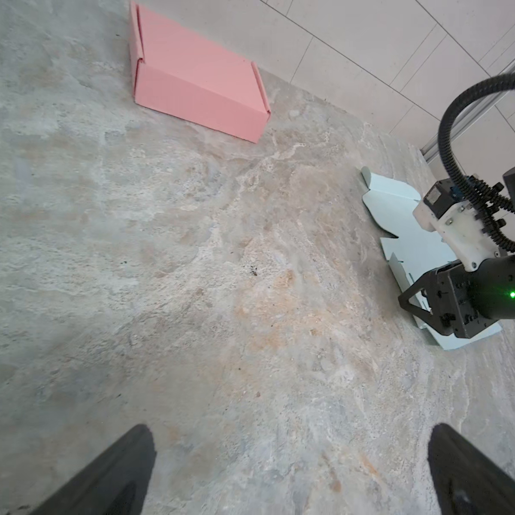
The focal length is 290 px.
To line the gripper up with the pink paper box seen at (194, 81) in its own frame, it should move 10.1 cm to the left and 12.2 cm up.
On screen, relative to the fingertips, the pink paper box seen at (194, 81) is higher.
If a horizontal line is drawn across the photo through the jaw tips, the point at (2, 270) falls above it.
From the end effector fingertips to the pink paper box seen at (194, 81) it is 34.7 cm.
